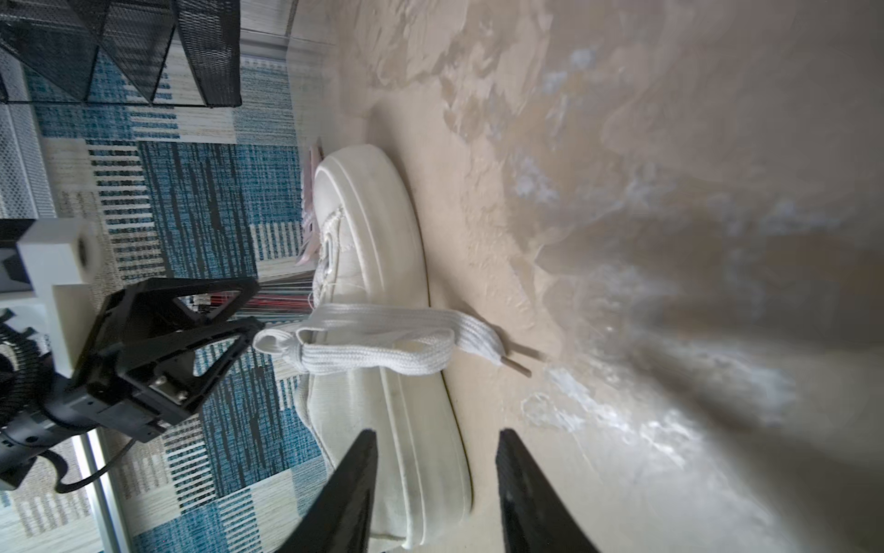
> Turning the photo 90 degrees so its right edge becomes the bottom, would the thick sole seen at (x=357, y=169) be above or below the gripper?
above
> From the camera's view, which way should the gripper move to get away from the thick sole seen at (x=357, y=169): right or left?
right
